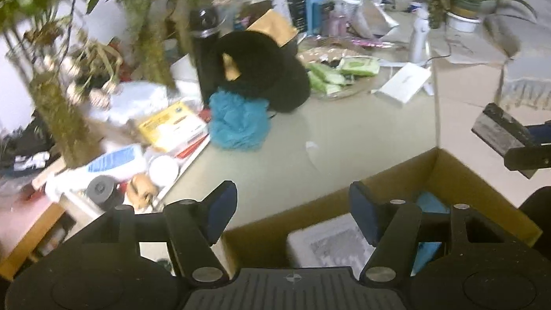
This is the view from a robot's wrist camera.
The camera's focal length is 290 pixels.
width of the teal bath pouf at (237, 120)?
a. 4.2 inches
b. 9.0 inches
a. 4.2 inches
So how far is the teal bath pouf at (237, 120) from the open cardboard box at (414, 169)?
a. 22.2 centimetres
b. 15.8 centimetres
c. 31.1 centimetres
c. 31.1 centimetres
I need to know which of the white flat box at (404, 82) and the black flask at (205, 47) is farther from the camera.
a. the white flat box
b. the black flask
a. the white flat box
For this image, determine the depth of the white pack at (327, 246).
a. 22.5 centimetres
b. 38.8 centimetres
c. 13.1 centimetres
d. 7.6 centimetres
a. 22.5 centimetres
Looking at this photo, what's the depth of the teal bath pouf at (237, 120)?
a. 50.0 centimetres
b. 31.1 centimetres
a. 50.0 centimetres
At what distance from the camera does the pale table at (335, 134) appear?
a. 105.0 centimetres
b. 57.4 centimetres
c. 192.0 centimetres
b. 57.4 centimetres
